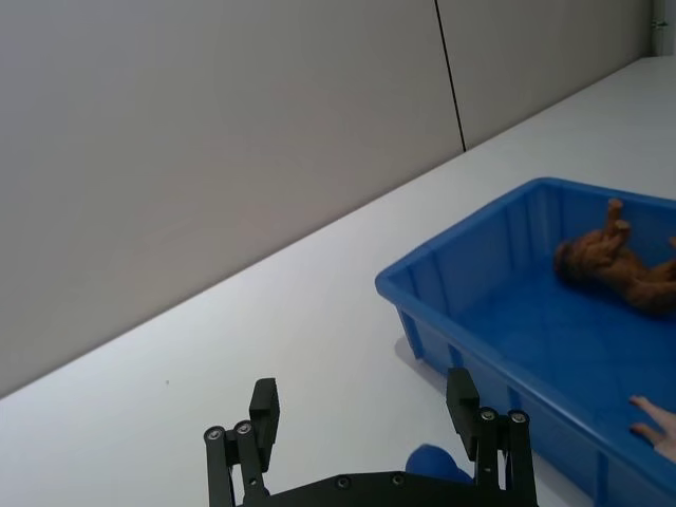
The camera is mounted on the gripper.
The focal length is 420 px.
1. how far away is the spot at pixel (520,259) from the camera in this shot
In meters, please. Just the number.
0.350
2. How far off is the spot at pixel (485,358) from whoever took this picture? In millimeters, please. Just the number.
204
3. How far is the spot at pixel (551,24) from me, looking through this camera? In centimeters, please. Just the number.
64.6
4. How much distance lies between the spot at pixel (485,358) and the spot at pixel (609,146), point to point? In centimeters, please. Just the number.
43.9
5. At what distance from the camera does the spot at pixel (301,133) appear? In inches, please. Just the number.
20.6
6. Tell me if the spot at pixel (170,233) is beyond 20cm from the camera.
Yes.
